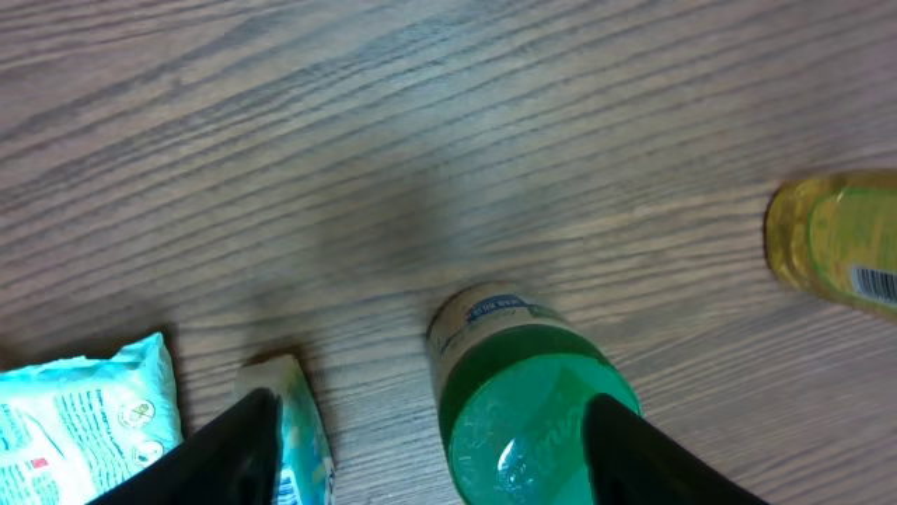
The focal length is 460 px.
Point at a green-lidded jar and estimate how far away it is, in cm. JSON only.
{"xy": [522, 372], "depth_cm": 13.6}
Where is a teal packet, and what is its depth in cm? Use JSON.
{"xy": [88, 408], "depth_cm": 17.9}
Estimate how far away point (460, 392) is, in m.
0.145
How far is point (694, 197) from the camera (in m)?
0.225
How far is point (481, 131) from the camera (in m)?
0.206
